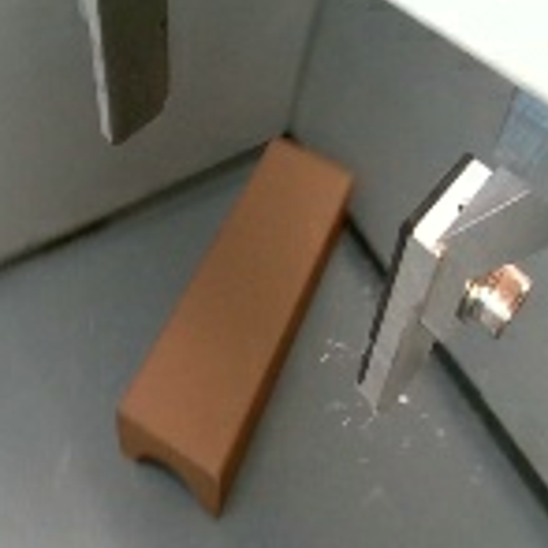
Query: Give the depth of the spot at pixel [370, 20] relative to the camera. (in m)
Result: Roughly 0.340 metres.
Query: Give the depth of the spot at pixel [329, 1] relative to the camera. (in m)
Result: Roughly 0.356 metres.
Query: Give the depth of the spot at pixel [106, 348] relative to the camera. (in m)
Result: Roughly 0.271 metres.
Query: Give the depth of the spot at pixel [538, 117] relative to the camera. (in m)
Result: Roughly 0.096 metres.
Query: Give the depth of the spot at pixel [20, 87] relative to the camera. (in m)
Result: Roughly 0.280 metres.
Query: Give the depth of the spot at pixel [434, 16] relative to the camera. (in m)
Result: Roughly 0.079 metres.
